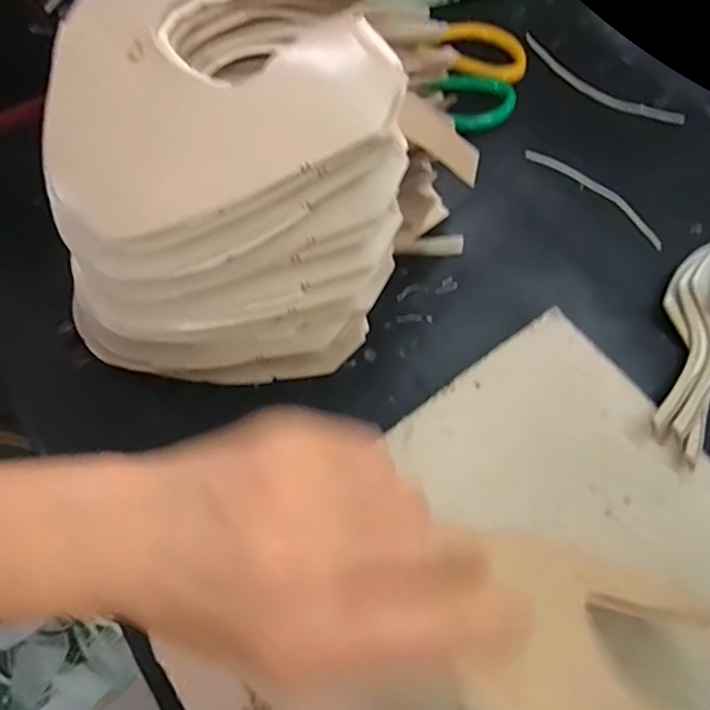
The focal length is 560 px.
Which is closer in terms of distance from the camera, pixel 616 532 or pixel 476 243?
pixel 616 532

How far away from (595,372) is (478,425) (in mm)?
79

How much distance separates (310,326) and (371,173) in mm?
99

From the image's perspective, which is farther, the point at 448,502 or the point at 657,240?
the point at 657,240

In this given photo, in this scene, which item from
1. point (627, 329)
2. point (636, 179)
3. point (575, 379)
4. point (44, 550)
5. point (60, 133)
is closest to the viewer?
point (44, 550)

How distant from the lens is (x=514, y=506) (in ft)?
1.006

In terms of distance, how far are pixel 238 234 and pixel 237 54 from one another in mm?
116

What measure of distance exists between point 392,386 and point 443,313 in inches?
2.48

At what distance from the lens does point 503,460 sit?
0.319 m

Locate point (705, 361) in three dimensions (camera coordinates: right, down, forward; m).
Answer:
(0.214, 0.004, 0.346)

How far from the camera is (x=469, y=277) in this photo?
39.4 centimetres

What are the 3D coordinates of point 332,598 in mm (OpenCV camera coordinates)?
(-6, 64, 149)

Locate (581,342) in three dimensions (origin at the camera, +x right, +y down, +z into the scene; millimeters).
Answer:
(138, -8, 345)

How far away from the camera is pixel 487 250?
404mm

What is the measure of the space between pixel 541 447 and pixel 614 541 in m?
0.060

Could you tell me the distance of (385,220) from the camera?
0.292 m

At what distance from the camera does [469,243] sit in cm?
40.5

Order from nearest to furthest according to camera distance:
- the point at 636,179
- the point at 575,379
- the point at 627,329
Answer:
1. the point at 575,379
2. the point at 627,329
3. the point at 636,179

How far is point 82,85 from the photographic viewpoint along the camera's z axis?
276 mm

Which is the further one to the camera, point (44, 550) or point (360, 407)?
point (360, 407)

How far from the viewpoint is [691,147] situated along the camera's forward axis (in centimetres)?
42.4

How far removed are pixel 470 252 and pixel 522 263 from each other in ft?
0.122

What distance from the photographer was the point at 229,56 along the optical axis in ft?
1.001
